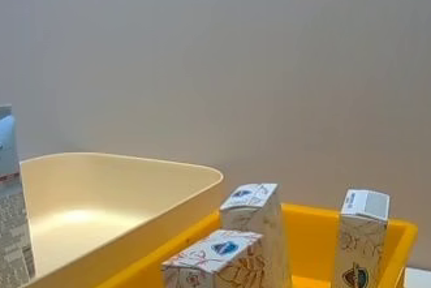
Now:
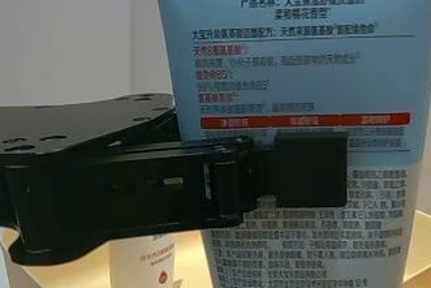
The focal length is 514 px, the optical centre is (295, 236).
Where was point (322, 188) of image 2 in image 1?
moved
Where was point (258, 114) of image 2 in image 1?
moved
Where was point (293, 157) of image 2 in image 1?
moved
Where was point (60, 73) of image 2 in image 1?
out of view
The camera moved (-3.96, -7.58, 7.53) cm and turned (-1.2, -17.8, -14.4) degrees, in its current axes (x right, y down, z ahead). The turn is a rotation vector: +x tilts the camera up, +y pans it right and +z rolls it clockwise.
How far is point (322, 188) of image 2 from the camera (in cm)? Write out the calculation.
Match in image 1: it moved, so can't triangulate
Depth ≈ 11.6 cm
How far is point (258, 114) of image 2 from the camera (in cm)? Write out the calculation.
Match in image 1: it moved, so can't triangulate
Depth ≈ 11.8 cm
